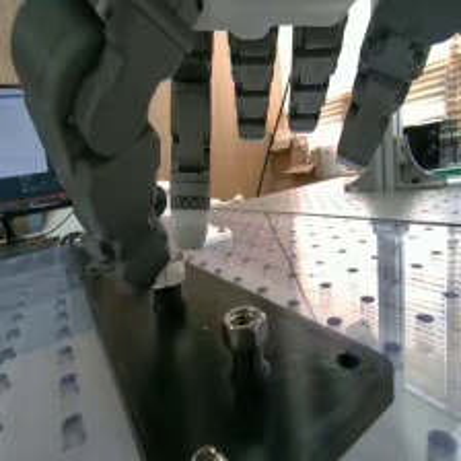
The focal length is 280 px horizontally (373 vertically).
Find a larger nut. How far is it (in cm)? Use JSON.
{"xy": [245, 328], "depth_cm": 8.0}
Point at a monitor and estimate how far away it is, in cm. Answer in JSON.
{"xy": [29, 184], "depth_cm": 90.2}
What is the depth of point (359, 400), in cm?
7.3
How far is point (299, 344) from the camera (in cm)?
9.8
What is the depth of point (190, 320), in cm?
12.6
